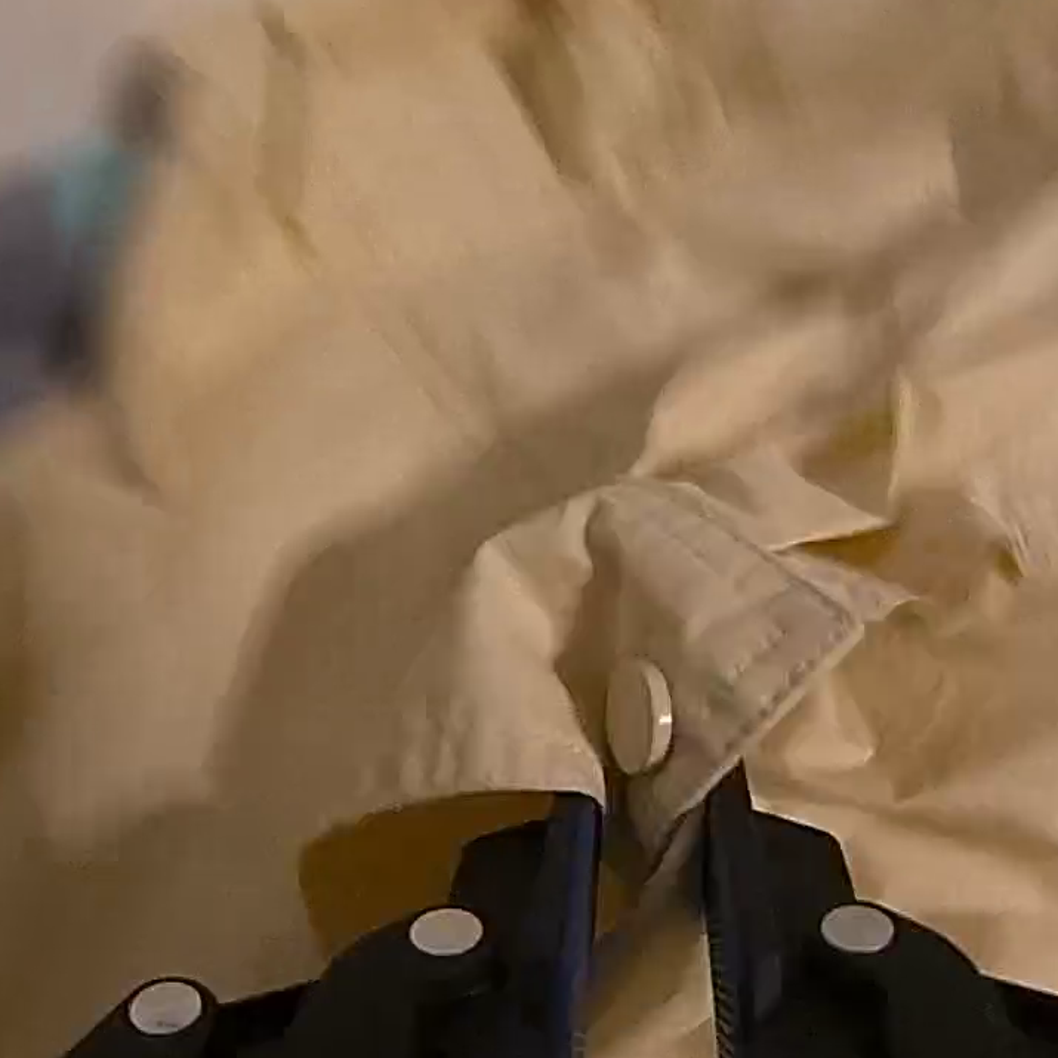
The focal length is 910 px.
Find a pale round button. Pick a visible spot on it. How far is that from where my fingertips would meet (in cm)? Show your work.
Where the fingertips would meet: pixel (643, 761), depth ≈ 13.1 cm
Pale round button: pixel (635, 690), depth ≈ 11.1 cm
Ahead = object depth - fingertip depth = 11.1 - 13.1 = -2.0 cm
Right of the fingertips ≈ -0.1 cm
Down from the fingertips ≈ -1.4 cm
Straight-line distance = √(ahead² + right² + down²) = √((-2.0)² + (-0.1)² + (-1.4)²) = 2.4 cm
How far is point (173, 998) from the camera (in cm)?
6.5
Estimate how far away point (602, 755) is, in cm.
11.3
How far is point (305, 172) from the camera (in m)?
0.21
